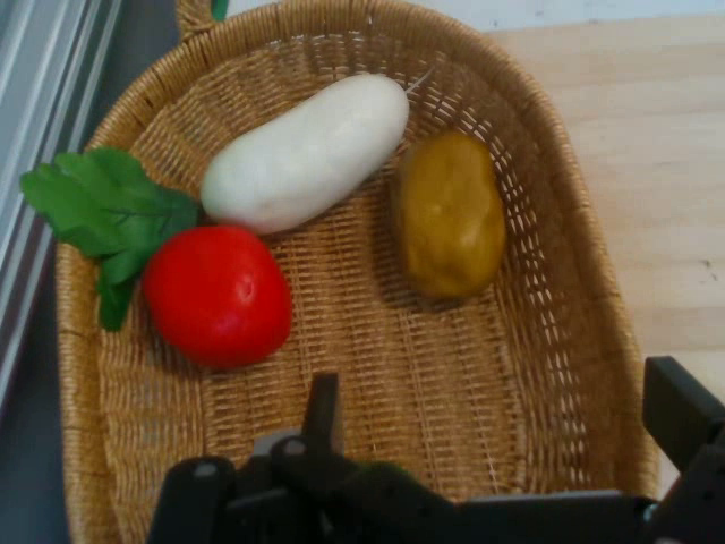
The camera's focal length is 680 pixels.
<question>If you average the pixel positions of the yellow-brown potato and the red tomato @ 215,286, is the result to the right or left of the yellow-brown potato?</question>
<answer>left</answer>
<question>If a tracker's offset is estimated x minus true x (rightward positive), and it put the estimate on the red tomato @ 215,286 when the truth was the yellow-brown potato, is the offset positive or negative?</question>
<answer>negative</answer>
